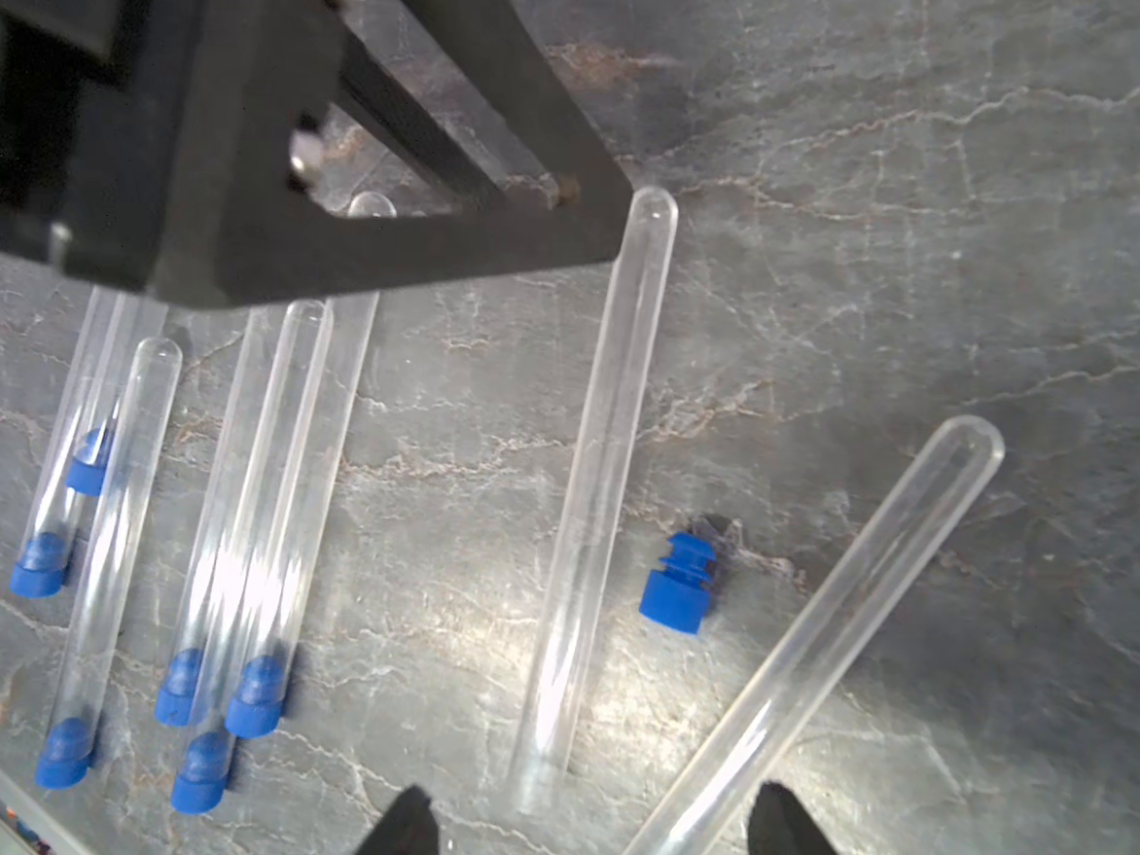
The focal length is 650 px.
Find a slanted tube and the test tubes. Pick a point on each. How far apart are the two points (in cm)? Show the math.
Slanted tube: pixel (802, 689), depth ≈ 15.6 cm
Test tubes: pixel (599, 498), depth ≈ 17.5 cm
Offset in the image plane ≈ 6.3 cm
Depth offset = 17.5 - 15.6 = 1.9 cm
Straight-line distance = √(offset in the image plane² + depth offset²) = √(6.3² + 1.9²) = 6.6 cm
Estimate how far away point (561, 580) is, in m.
0.179
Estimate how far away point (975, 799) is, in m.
0.143
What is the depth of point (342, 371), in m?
0.206
